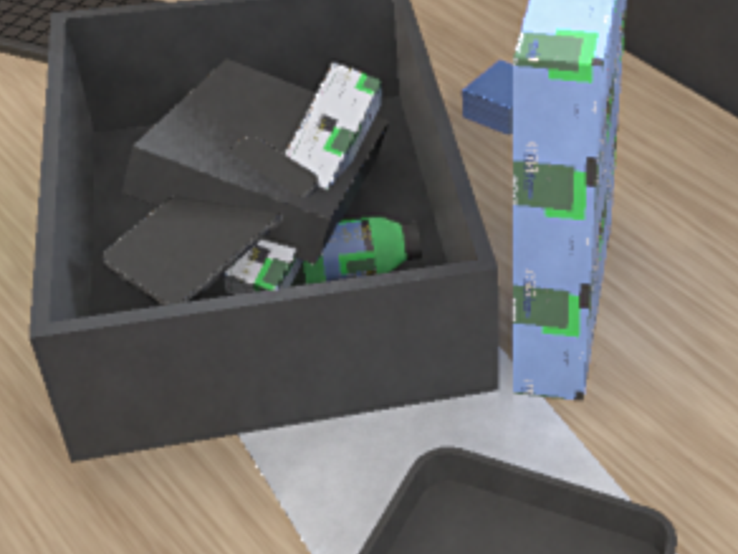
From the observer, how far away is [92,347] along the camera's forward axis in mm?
872

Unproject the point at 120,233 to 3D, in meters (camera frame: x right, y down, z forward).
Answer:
(-0.200, -0.035, 1.116)

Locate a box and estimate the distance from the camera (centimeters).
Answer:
(223, 178), 97.1 centimeters

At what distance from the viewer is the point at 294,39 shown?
1.189 meters

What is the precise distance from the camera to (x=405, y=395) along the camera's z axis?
3.100ft

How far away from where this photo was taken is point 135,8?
115.6cm

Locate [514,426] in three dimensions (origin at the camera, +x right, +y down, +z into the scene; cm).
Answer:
(10.4, 10.7, 93.0)

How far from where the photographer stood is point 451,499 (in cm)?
88.2

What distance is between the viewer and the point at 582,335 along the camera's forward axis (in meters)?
0.896

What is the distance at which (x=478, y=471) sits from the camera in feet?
2.872

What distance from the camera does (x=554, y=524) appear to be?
859 millimetres
